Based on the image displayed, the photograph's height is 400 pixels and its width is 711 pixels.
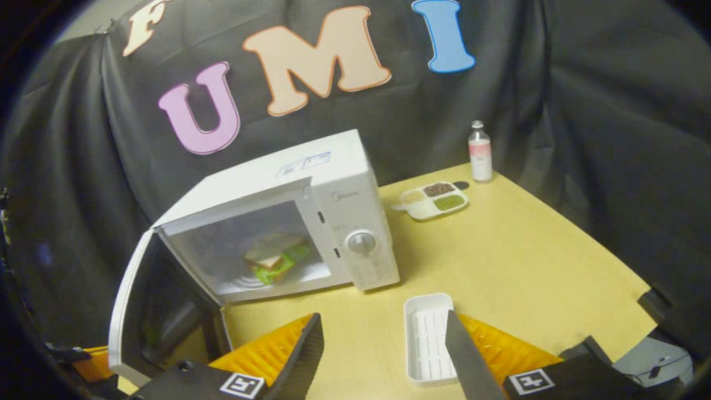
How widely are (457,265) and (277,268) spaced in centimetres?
33.8

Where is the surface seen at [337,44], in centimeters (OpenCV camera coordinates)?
(-6.3, -49.7, 60.0)

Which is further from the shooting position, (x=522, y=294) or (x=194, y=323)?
(x=194, y=323)

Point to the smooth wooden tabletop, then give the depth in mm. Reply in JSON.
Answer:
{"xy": [527, 270], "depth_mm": 353}

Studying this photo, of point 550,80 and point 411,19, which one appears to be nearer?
point 411,19

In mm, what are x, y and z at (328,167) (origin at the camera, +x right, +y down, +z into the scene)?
(-39, -54, 367)

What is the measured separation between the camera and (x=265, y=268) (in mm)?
468

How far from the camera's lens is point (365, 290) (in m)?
0.446

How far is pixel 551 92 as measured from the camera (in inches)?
25.49

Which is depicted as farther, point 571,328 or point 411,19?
point 411,19

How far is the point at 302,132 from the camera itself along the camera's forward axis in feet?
2.414

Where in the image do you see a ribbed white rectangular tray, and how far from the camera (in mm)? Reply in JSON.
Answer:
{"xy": [427, 337], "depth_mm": 302}

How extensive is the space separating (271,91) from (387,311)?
0.699m

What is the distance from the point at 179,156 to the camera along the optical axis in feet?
2.478

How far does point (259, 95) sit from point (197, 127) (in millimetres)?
257

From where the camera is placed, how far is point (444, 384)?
0.233 meters

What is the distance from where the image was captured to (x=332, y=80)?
65.8cm

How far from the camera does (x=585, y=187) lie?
2.133 feet

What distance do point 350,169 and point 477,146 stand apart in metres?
0.445
